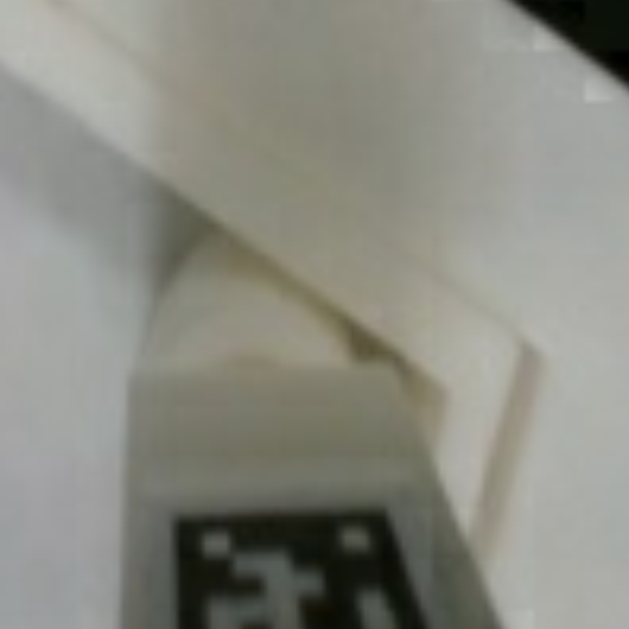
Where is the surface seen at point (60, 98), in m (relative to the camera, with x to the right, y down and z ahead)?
(-0.030, -0.014, 0.116)

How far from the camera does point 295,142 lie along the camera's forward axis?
0.118 m

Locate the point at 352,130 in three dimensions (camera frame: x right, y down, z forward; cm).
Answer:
(0.4, -1.2, 11.8)

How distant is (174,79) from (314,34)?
17 mm

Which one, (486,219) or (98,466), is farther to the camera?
(98,466)

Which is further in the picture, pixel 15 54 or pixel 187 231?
pixel 187 231

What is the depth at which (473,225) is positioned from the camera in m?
0.121

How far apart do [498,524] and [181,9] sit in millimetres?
53

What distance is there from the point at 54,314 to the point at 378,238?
5.3 centimetres

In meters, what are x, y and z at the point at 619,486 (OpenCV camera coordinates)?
(0.037, 0.012, 0.127)

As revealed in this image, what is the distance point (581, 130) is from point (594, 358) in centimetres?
1.6

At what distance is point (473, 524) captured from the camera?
126 millimetres

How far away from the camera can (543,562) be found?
0.128 metres

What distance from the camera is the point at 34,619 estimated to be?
0.153m

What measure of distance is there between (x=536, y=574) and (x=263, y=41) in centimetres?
5.0

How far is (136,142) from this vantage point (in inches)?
4.62

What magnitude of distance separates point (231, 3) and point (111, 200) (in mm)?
36

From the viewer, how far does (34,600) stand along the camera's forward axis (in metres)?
0.152

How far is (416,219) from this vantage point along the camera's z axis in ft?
0.395

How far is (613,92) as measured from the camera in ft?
0.394
